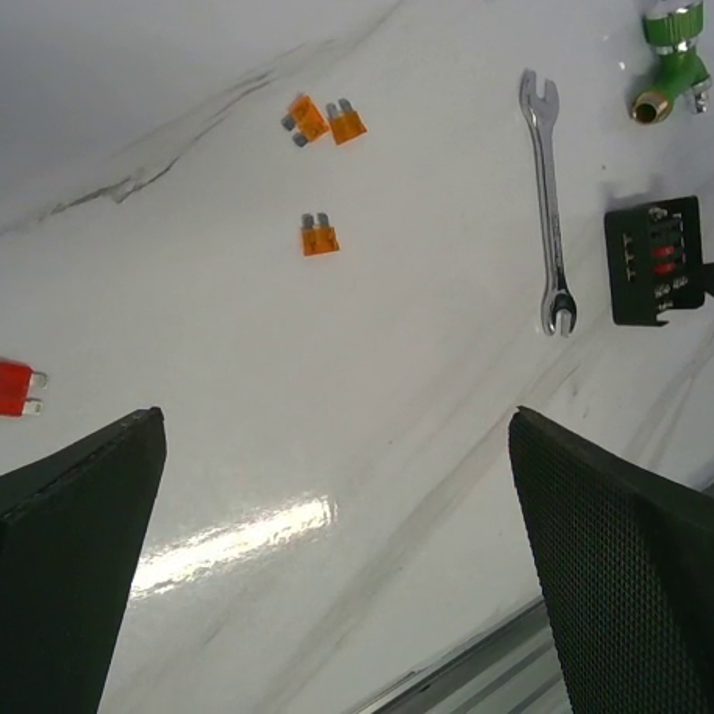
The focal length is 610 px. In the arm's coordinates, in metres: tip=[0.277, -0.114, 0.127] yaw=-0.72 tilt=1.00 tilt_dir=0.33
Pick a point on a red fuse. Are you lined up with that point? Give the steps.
Red fuse: pixel (11, 381)
Where the gripper would land, going straight down: (133, 373)
Gap right in the image ≈ -0.045 m
Gap up in the image ≈ 0.000 m
Image right, in the arm's axes = (cos(yaw), sin(yaw)) = (cos(-0.72), sin(-0.72)) = (0.752, -0.659)
Image up, in the arm's axes = (-sin(yaw), cos(yaw)) = (0.659, 0.752)
Move = gap right × image right + gap up × image up = -0.045 × (0.752, -0.659) + 0.000 × (0.659, 0.752) = (-0.034, 0.030) m
Target = tip + move = (0.277, -0.114) + (-0.034, 0.030) = (0.243, -0.084) m
Distance to move = √((-0.034)² + 0.030²) = 0.045 m
Lined up (within 0.02 m)? 0.045 ≥ 0.02, so no
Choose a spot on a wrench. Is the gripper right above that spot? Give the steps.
Wrench: pixel (539, 108)
Where the gripper would land, going straight down: (133, 373)
Gap right in the image ≈ 0.265 m
Gap up in the image ≈ 0.154 m
Image right, in the arm's axes = (cos(yaw), sin(yaw)) = (cos(-0.72), sin(-0.72)) = (0.752, -0.659)
Image up, in the arm's axes = (-sin(yaw), cos(yaw)) = (0.659, 0.752)
Move = gap right × image right + gap up × image up = 0.265 × (0.752, -0.659) + 0.154 × (0.659, 0.752) = (0.301, -0.059) m
Target = tip + move = (0.277, -0.114) + (0.301, -0.059) = (0.578, -0.173) m
Distance to move = √(0.301² + (-0.059)²) = 0.307 m
Lined up (within 0.02 m)? 0.307 ≥ 0.02, so no
